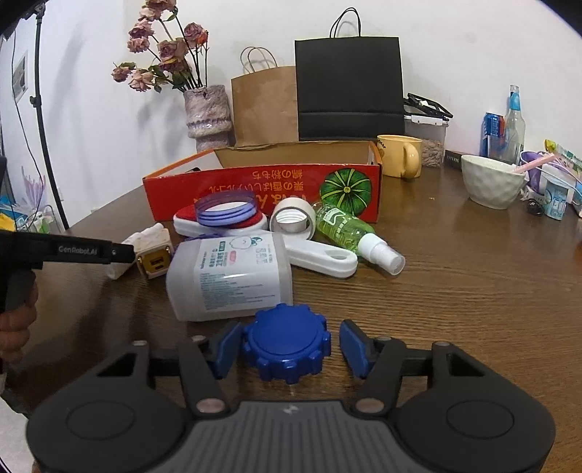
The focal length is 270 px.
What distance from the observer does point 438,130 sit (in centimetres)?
51.9

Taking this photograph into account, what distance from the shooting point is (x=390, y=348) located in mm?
88

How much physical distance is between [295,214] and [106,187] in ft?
4.05

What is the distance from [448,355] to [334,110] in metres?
0.63

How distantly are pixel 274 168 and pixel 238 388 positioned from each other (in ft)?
0.80

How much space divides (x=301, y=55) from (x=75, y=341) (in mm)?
696

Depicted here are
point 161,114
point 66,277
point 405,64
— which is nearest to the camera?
point 66,277

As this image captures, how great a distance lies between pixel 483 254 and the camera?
23.8cm

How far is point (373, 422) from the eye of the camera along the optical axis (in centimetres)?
5.0

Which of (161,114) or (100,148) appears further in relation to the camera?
(100,148)

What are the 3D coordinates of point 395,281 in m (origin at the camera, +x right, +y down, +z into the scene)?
(0.087, 0.016, 0.215)

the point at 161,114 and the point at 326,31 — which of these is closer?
the point at 326,31

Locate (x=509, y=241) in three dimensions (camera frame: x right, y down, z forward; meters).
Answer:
(0.271, -0.027, 0.256)

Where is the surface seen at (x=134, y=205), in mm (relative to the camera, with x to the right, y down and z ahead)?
(-333, -121, 492)

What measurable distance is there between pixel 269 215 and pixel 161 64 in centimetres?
57.0

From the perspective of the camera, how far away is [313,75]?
53.5 cm

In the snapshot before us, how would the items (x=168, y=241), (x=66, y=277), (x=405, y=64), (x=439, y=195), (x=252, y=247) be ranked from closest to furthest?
(x=252, y=247), (x=168, y=241), (x=66, y=277), (x=439, y=195), (x=405, y=64)

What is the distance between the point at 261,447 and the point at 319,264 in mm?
186

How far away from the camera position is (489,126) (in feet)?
1.66

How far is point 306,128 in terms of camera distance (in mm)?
612

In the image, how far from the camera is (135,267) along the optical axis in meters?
0.27

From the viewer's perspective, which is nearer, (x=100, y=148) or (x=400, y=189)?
(x=400, y=189)

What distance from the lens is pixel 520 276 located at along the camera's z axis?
7.81 inches
